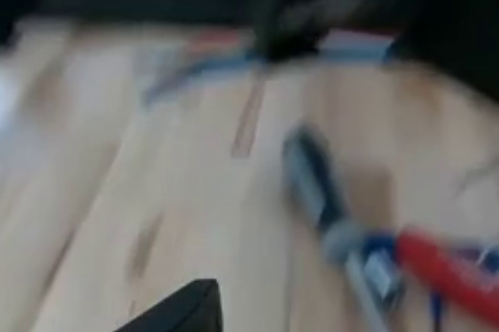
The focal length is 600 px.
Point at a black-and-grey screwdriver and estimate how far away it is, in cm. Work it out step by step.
Position in the image: (369, 270)
Opposite edges: (350, 284), (392, 262)
Apparent size = √((392 - 350)² + (284 - 262)²) = 47 px
Real size ≈ 2.5 cm
Distance from the camera = focal length · real size / apparent size = 600 · 2.5 / 47 = 31.9 cm
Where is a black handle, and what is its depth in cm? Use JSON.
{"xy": [316, 193], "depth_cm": 33.5}
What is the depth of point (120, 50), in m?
0.491
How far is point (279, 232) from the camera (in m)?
0.339
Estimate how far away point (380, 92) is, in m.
0.460
